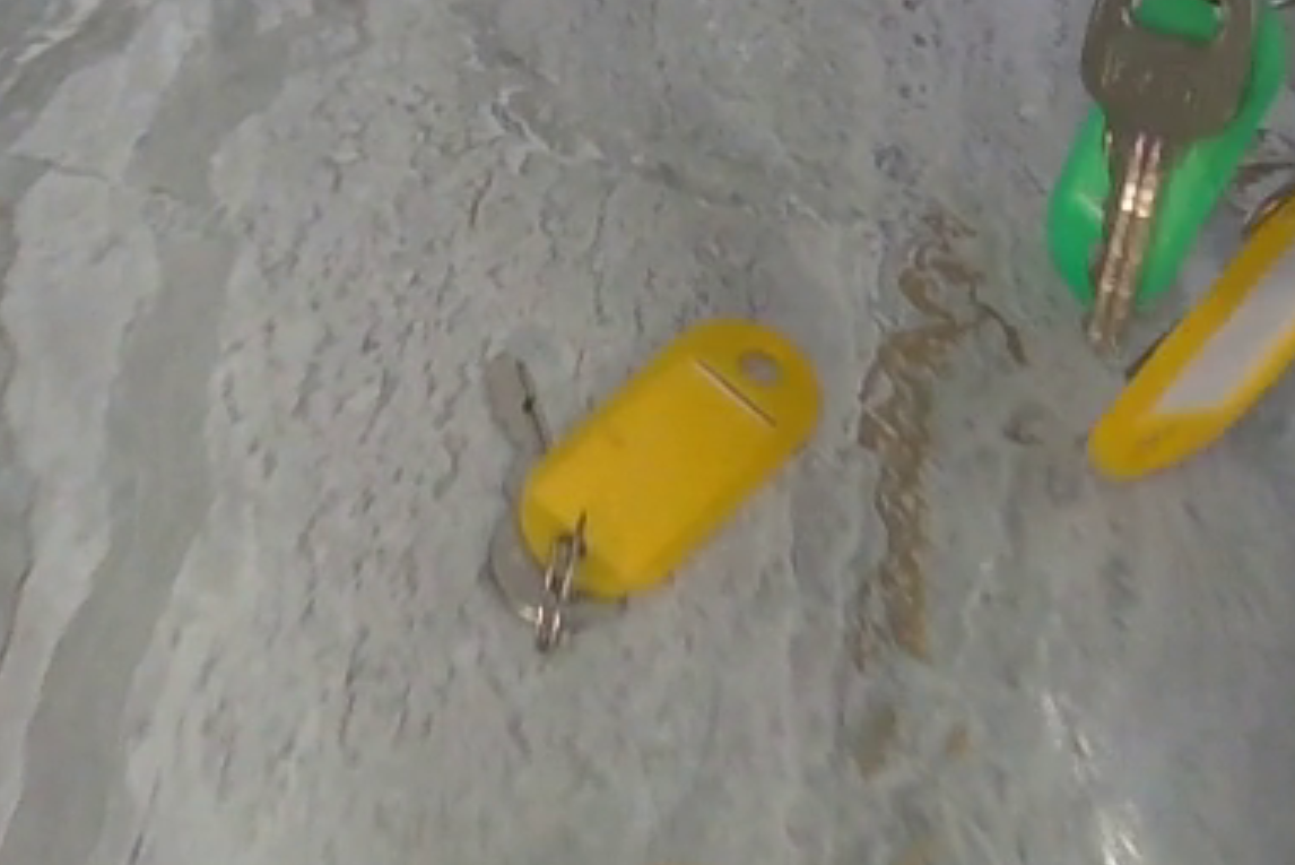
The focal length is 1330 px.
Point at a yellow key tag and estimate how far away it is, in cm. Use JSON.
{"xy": [723, 405], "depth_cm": 17.7}
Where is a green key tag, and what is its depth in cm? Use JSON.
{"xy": [1198, 178], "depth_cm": 16.4}
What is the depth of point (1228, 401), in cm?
16.7
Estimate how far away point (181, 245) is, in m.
0.189
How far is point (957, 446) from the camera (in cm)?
17.8
